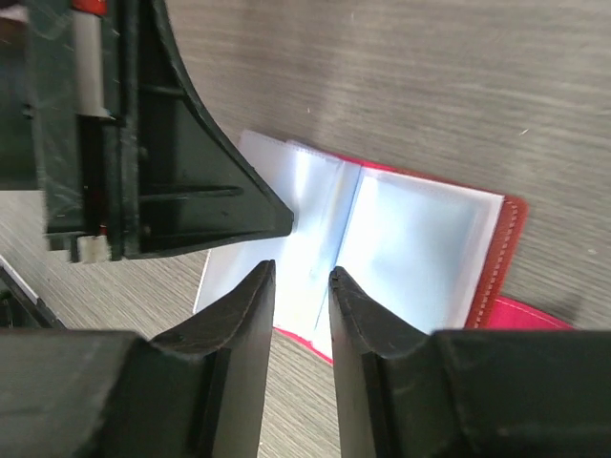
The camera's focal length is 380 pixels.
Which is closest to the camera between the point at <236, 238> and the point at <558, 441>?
The point at <558, 441>.
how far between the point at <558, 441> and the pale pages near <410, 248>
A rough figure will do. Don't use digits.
Fourteen centimetres.
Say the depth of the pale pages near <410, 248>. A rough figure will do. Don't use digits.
Seventeen centimetres.
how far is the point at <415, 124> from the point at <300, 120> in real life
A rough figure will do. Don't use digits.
Six centimetres.
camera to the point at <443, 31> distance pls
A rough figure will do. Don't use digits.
Seventeen centimetres.
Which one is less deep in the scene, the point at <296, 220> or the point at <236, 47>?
The point at <296, 220>.
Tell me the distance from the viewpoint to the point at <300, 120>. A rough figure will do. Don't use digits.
Twenty-one centimetres.
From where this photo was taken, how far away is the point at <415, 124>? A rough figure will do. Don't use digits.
Seventeen centimetres.
